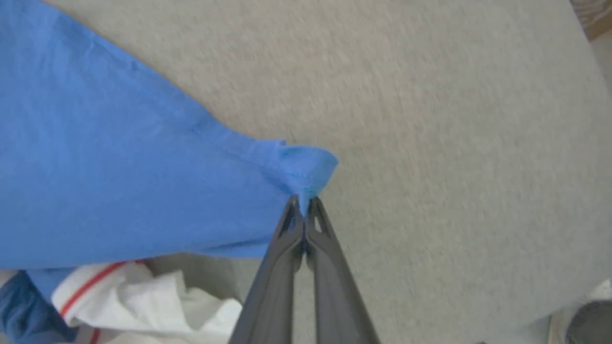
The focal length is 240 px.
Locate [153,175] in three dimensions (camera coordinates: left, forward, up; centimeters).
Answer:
(10.3, 15.7, 1.0)

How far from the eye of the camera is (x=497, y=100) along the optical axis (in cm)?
16.5

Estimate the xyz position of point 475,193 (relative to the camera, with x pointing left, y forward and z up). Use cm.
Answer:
(-11.6, 16.0, -0.3)

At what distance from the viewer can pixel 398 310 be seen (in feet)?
0.52

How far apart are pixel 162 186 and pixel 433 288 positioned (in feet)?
0.65

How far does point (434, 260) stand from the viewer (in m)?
0.16

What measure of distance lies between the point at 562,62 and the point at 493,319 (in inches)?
7.87

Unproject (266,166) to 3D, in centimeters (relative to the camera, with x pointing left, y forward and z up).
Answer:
(2.6, 15.5, 1.5)

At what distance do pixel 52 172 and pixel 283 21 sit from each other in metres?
0.20

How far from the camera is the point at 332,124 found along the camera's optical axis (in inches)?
6.44

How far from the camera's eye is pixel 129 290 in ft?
0.47

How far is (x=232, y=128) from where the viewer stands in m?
0.16

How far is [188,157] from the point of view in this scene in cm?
15.6

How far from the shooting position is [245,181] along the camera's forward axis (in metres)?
0.15

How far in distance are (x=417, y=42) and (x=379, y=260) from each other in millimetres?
159

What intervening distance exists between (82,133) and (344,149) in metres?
0.18

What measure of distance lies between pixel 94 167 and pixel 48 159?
0.04 m

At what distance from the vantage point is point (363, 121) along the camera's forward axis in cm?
16.4
